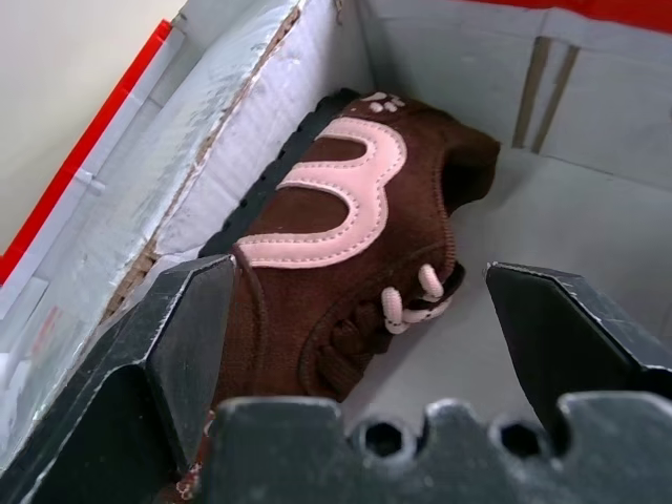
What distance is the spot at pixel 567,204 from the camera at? 16.1cm.
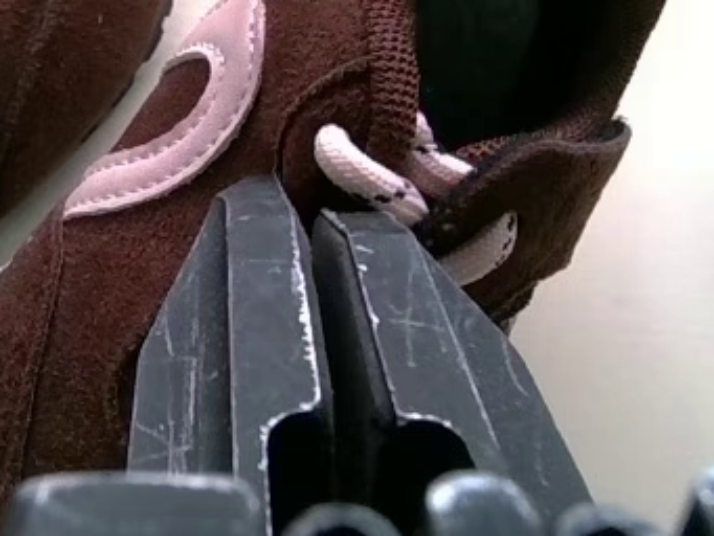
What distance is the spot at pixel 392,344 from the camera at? 7.0cm.
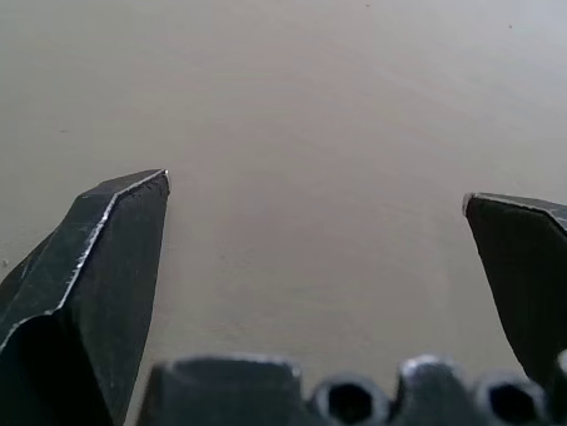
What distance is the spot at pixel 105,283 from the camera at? 6.8cm.
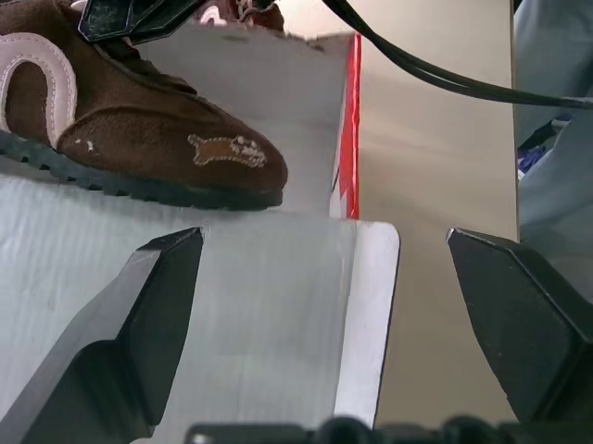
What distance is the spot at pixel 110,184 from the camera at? 12.6cm.
